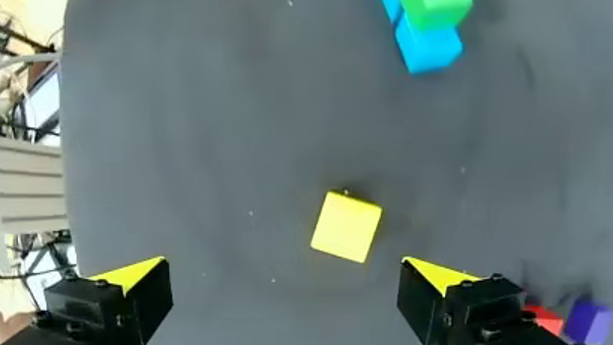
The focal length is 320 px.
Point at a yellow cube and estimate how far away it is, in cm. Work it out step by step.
Location: (348, 222)
Edge pixels: (336, 256), (355, 200)
Apparent span = sqrt((355 - 336)^2 + (256 - 200)^2) = 59 px
Physical span ≈ 3.1 cm
Distance = focal length * physical span / apparent span = 320 * 3.1 / 59 = 16.8 cm
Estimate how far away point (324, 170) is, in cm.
19.4
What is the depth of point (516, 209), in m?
0.172
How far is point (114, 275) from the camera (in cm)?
8.2
